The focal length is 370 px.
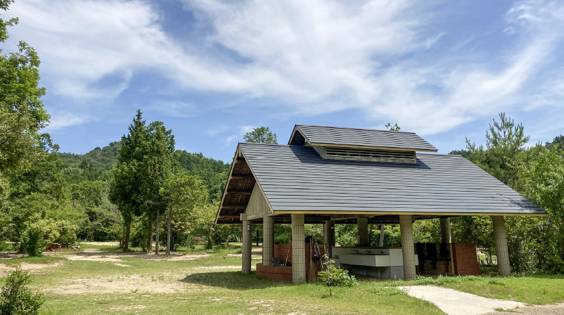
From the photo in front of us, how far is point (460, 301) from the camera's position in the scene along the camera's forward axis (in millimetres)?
10258

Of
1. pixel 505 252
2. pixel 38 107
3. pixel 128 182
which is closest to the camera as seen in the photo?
pixel 505 252

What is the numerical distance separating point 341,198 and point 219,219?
988 cm

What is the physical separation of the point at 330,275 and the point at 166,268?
14.1m

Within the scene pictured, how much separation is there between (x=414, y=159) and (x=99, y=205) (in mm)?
60906

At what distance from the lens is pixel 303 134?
1814 cm

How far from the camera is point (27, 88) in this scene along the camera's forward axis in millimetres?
20125

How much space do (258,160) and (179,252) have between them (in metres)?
24.8

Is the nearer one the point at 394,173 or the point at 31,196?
the point at 394,173

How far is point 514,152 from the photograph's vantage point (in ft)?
80.2

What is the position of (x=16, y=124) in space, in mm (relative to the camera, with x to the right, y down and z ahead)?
(-8857, -1106, 12445)

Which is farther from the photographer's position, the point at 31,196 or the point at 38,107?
the point at 31,196

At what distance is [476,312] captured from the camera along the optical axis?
891cm

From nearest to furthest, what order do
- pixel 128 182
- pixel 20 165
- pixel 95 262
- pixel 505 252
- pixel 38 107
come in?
pixel 20 165
pixel 505 252
pixel 38 107
pixel 95 262
pixel 128 182

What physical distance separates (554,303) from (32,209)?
33.1 metres

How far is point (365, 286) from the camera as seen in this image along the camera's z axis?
12.6 metres

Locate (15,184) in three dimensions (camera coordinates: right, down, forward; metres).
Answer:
(-22.72, 2.32, 31.77)

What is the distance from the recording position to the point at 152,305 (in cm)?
1037

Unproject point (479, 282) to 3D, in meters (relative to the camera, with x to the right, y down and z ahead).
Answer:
(6.86, 4.35, 12.98)

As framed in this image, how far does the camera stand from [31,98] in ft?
68.9

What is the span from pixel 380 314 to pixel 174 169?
34762mm

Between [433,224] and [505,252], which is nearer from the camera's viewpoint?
[505,252]

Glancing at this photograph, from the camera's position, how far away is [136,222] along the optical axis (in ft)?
148
